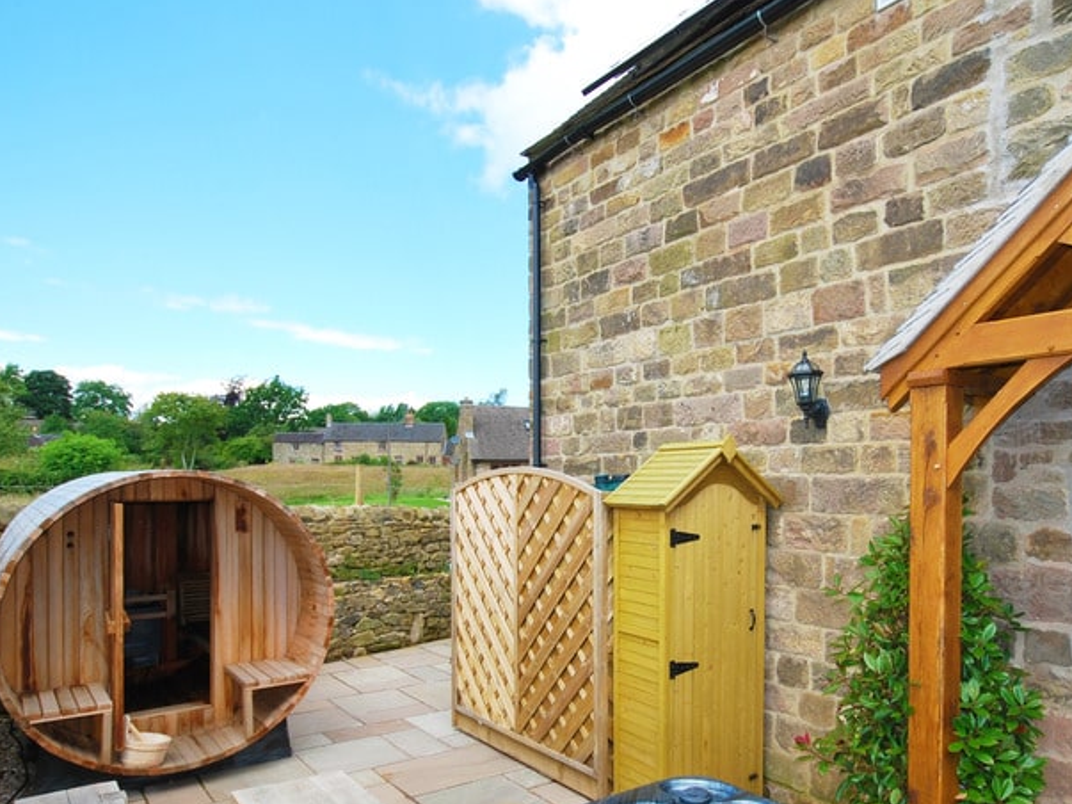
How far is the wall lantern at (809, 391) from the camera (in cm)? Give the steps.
Endpoints: (801, 355), (822, 430)
Actual span ≈ 37.6 cm
Apparent span = √((822 - 801)² + (430 - 355)²) = 78 px
Focal length ≈ 780 px
Distance from the camera = focal length · actual span / apparent span = 780 · 37.6 / 78 = 376.0 cm
